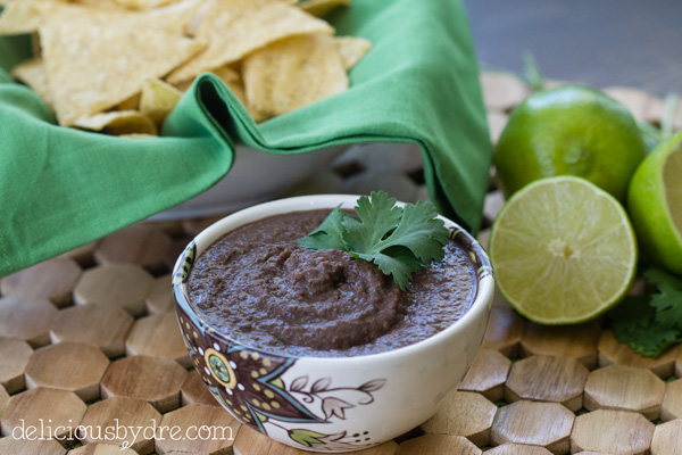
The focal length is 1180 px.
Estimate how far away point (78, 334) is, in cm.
42.6
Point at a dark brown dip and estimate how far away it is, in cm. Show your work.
Position in the image: (321, 292)
Endpoints: (189, 281), (468, 306)
Size in pixels = sqrt((468 - 189)^2 + (306 - 281)^2) = 280 px
Actual size: about 8.6 cm
Depth = focal length * actual size / size in pixels = 1180 * 8.6 / 280 = 36.2 cm
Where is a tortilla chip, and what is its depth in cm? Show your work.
Position in the image: (106, 65)
Endpoints: (48, 77), (204, 44)
Size in pixels = sqrt((204 - 48)^2 + (77 - 44)^2) = 159 px
Actual size: about 6.4 cm
Depth = focal length * actual size / size in pixels = 1180 * 6.4 / 159 = 47.5 cm
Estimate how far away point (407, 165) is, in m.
0.533
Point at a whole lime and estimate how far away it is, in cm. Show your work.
Position in the image: (570, 140)
Endpoints: (498, 142), (641, 139)
Size in pixels = sqrt((641 - 498)^2 + (142 - 139)^2) = 143 px
Actual size: about 5.6 cm
Depth = focal length * actual size / size in pixels = 1180 * 5.6 / 143 = 46.2 cm
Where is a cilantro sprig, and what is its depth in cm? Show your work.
Position in the image: (384, 236)
Endpoints: (299, 239), (447, 240)
Size in pixels = sqrt((447 - 299)^2 + (240 - 239)^2) = 148 px
Actual size: about 4.7 cm
Depth = focal length * actual size / size in pixels = 1180 * 4.7 / 148 = 37.5 cm
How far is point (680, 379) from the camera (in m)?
0.405
